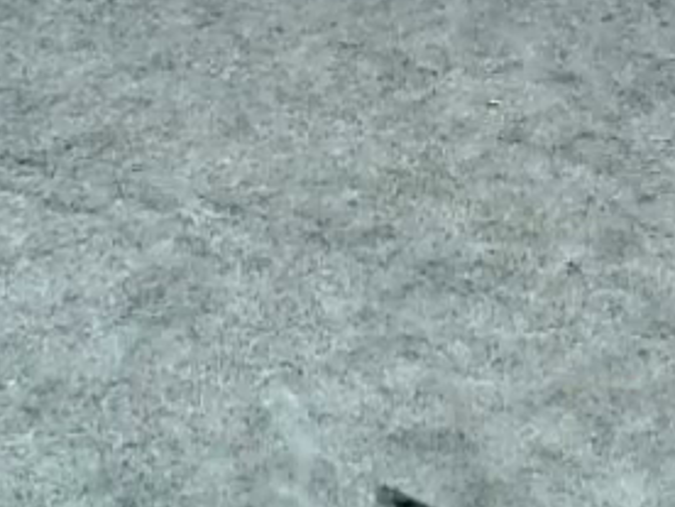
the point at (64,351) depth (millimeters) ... 210
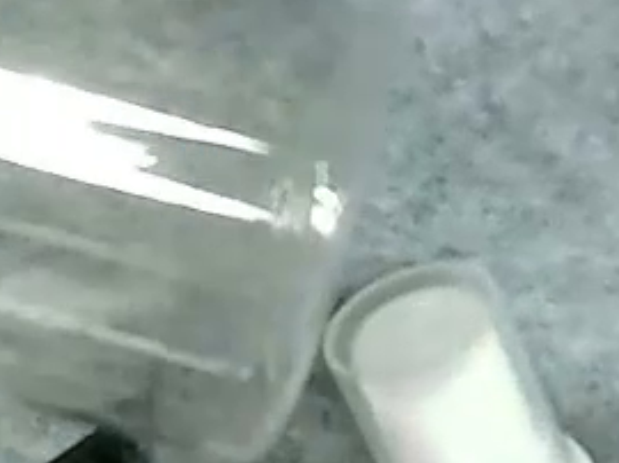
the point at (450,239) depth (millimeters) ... 111
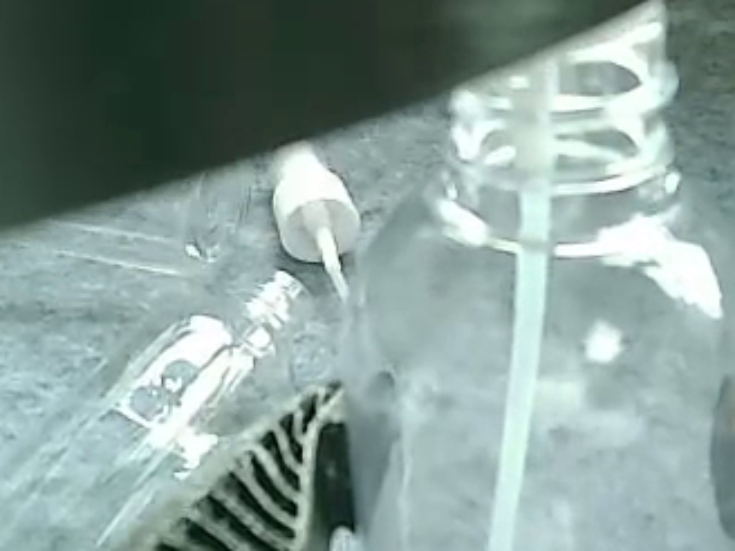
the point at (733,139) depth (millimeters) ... 337
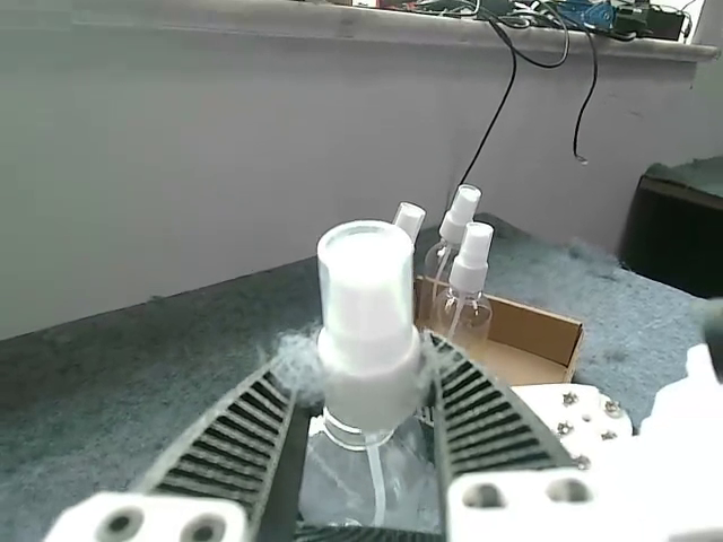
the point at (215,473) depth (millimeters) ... 89
